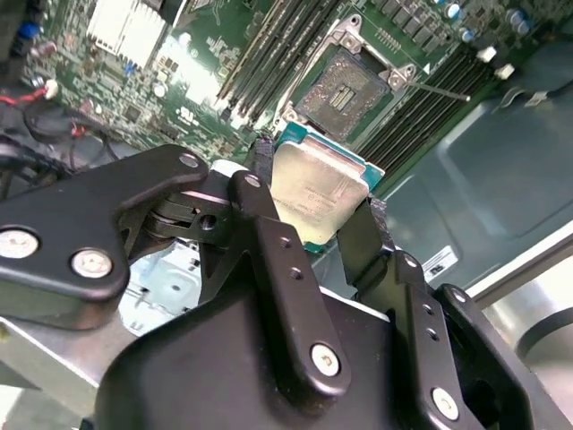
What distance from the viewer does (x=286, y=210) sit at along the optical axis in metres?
0.152

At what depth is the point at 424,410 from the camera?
0.209ft

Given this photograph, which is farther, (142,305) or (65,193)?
(142,305)

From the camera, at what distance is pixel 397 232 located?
29.0 cm

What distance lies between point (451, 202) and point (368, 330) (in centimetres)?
19.9

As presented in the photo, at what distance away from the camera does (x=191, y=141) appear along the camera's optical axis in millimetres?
310

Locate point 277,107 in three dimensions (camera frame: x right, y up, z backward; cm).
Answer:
(-0.6, 8.6, -28.7)

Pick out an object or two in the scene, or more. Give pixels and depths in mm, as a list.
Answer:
- cpu [313,193]: 147 mm

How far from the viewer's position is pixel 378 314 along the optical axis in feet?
0.311

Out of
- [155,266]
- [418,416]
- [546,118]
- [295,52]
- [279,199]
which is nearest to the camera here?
[418,416]

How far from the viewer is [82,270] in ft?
0.193

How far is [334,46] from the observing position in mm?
259

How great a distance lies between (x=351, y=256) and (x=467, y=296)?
45 millimetres

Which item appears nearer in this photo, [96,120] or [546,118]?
[546,118]

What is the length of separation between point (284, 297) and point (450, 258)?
0.191 meters

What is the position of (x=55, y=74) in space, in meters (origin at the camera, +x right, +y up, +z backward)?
(-0.183, 0.110, -0.280)

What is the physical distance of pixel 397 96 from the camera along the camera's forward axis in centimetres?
27.9

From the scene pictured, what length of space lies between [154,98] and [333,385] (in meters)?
0.284
